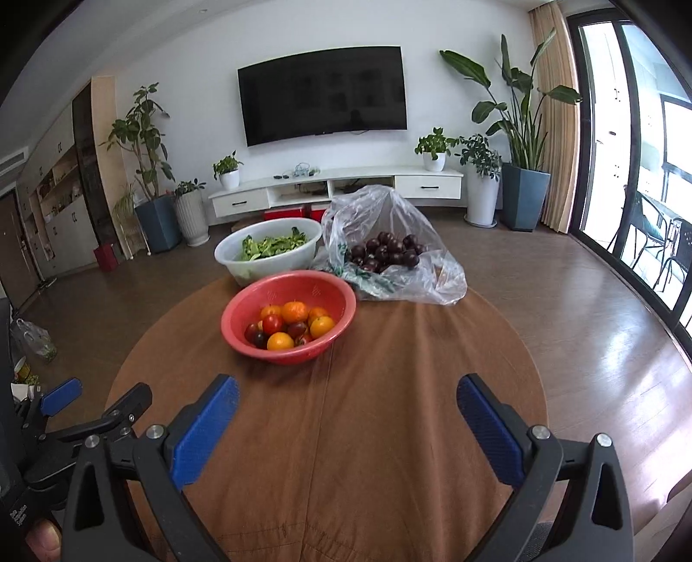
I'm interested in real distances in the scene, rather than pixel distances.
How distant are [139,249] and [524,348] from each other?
3.216 meters

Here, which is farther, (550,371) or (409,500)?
(550,371)

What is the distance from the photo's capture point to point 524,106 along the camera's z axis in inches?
49.44

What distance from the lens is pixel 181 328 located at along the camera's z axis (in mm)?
431

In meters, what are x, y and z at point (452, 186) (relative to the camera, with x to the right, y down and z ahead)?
(0.801, -0.870, 1.771)

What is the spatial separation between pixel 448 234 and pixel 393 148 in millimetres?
861

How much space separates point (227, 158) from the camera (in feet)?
5.791

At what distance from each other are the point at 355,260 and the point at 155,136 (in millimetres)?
2480

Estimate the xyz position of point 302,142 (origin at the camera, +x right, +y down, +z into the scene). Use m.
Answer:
(-0.367, -1.316, 1.908)

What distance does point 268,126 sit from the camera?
177.8 centimetres

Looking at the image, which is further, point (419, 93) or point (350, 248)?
point (419, 93)

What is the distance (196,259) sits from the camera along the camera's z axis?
6.171ft

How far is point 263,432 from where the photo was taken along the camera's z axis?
266 mm

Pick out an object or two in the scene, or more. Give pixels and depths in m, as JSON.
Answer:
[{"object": "red perforated bowl", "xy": [288, 316], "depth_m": 0.366}]

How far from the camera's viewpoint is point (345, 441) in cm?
25.3

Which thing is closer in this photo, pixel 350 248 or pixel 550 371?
pixel 350 248

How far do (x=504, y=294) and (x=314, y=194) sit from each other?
161.2 cm

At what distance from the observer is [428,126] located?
69.13 inches
